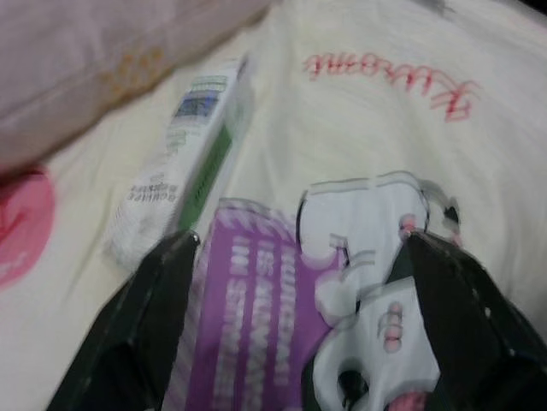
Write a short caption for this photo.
A slim white and green box lies on pale fabric printed with cartoon designs, in front of a gripper.
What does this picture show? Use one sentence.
Two black gripper fingers reach over pale fabric with a black-and-white cartoon character and purple patch printed on it, with a slim white and green box lying nearby and what looks like a pillow at the upper left.
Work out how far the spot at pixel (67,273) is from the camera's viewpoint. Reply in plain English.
16.8 centimeters from the camera.
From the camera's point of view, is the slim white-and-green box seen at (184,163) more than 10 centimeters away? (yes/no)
Yes
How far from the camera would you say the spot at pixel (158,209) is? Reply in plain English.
I'd say 16.4 centimeters.
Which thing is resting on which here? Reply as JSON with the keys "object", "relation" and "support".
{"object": "slim white and green box", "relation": "on", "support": "pale printed fabric"}
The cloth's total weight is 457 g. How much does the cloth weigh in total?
457 g
